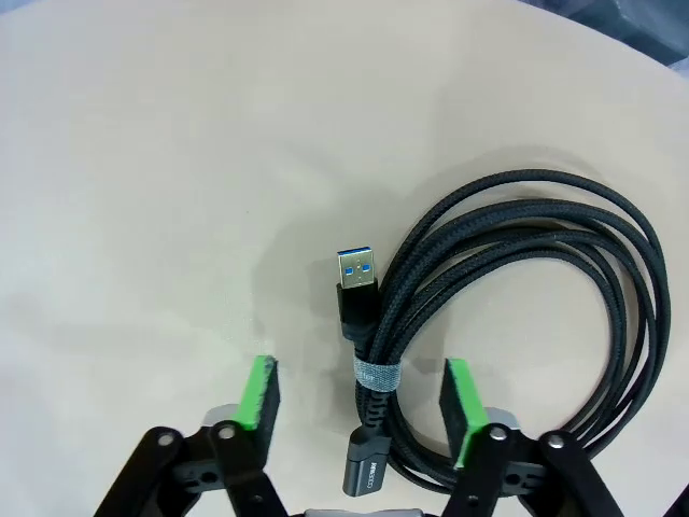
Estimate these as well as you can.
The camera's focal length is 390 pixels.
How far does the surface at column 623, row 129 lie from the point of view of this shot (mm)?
127 mm
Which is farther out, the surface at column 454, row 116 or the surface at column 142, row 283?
The surface at column 142, row 283
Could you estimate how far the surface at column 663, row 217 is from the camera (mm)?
136 mm
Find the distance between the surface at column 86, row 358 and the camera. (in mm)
171 mm
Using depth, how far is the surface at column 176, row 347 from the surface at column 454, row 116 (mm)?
152 mm
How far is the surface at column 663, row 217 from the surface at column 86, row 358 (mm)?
294 mm
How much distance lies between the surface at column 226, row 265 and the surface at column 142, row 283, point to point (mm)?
43 mm
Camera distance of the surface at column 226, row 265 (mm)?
152 mm
